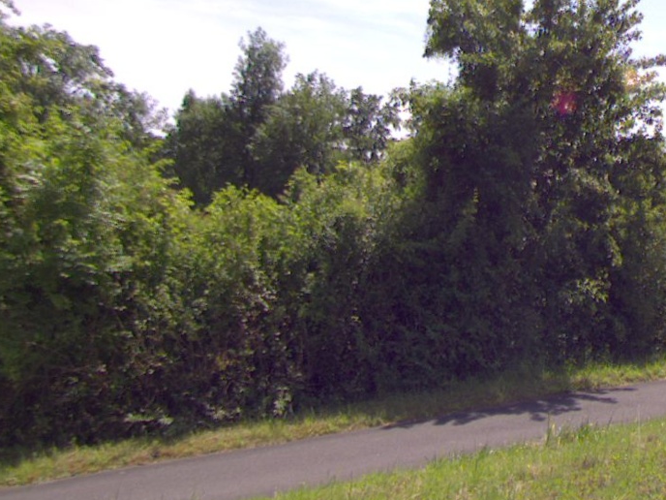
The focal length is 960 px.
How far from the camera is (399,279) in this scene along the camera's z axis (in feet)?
44.7

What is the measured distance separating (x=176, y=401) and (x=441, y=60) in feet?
27.7

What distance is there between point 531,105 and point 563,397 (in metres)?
4.35

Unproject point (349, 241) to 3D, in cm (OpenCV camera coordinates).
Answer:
(26, -10, 1301)

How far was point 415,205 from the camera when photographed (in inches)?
563

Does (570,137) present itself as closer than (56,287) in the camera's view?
No

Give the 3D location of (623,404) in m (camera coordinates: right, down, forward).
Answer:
(3.65, 1.88, 11.67)

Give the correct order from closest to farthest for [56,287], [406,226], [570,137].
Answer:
[56,287] < [406,226] < [570,137]

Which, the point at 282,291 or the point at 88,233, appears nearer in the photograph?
the point at 88,233

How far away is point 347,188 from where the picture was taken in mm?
13869

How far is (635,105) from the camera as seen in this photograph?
625 inches

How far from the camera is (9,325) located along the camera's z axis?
38.2ft

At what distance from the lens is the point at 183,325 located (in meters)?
12.3

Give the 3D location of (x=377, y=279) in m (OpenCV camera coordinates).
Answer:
(0.64, 0.39, 13.45)

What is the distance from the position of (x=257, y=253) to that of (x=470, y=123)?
353 cm

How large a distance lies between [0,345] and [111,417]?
143cm

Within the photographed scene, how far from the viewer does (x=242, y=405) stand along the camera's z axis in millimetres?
12074

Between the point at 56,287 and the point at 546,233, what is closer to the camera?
the point at 56,287

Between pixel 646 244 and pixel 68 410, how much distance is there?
9.17 meters

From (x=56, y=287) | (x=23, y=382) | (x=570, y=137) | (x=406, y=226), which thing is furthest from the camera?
(x=570, y=137)

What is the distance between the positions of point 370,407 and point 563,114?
5.69 metres

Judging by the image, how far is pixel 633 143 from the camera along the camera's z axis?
16204mm

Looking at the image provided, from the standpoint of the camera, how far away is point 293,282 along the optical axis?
13124mm
